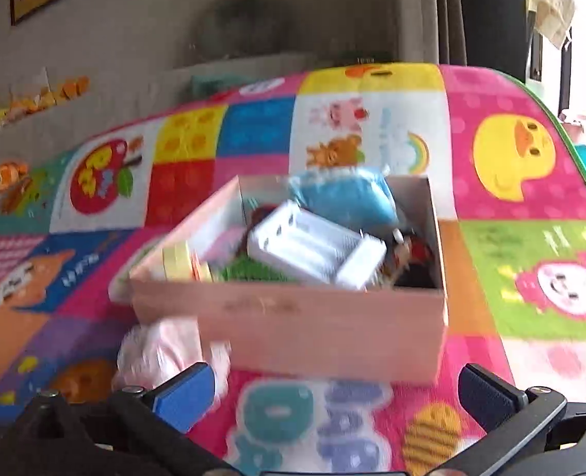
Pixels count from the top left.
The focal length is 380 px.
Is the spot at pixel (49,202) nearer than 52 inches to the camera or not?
yep
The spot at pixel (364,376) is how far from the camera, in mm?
214 millimetres.
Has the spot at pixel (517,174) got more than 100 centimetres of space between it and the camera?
nope
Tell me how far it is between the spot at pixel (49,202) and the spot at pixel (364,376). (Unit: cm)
~58.0 centimetres
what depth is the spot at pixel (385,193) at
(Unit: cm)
About 29.7 centimetres.
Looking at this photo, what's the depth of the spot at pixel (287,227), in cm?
The camera is 25.2 centimetres from the spot at pixel (287,227).
